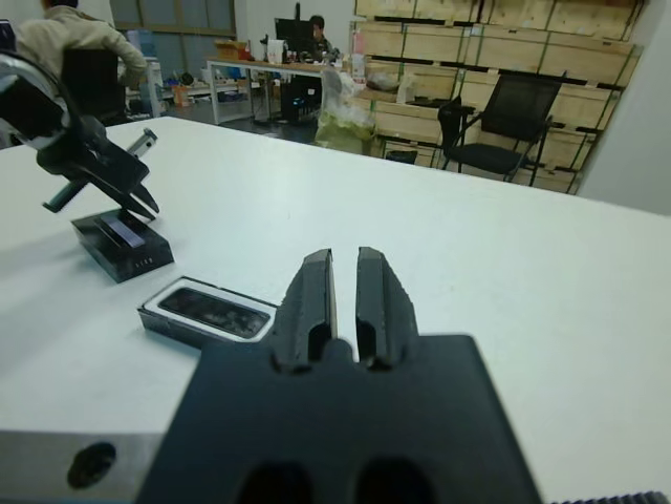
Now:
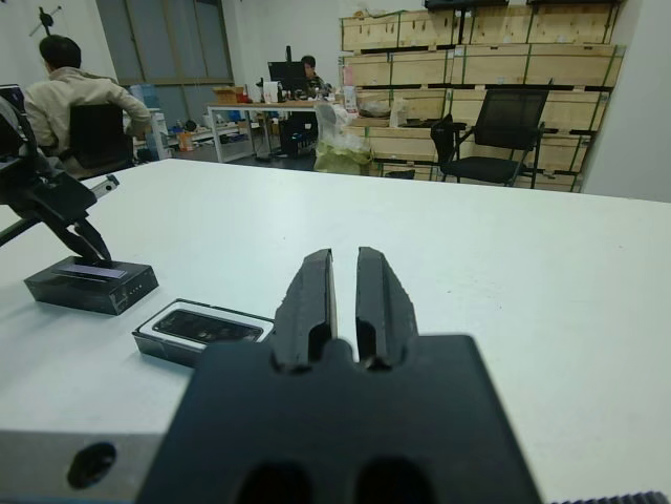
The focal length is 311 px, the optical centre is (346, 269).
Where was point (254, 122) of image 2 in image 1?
[254, 81]
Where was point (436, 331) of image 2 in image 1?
[436, 330]
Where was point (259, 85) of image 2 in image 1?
[263, 42]
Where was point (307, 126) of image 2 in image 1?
[310, 92]
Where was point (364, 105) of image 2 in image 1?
[372, 76]
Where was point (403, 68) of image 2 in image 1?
[416, 41]
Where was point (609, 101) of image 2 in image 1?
[619, 101]
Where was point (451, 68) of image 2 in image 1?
[466, 47]
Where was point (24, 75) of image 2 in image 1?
[18, 11]
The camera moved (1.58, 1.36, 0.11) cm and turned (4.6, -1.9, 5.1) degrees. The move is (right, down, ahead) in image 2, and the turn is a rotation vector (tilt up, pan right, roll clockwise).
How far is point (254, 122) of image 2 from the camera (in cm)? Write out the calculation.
In image 1: (254, 81)
Lens distortion: small
With the camera's turn undone = (254, 81) rotated by (-4.6, 1.9, -5.1) degrees = (254, 123)
Shift in y = 123 − 122 = 1 px, too small to triangulate
Depth by eye ≈ 410.2 cm
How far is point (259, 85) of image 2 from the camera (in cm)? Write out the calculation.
In image 1: (263, 42)
Lens distortion: small
With the camera's turn undone = (263, 42) rotated by (-4.6, 1.9, -5.1) degrees = (260, 87)
Shift in y = 87 − 85 = 2 px, too small to triangulate
Depth by eye ≈ 333.2 cm
